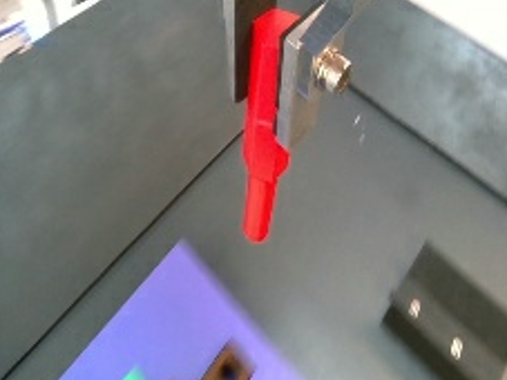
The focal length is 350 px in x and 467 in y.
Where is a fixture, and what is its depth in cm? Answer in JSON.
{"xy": [454, 325], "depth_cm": 39.7}
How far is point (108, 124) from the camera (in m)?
0.425
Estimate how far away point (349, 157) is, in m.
0.520
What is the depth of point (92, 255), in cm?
41.7
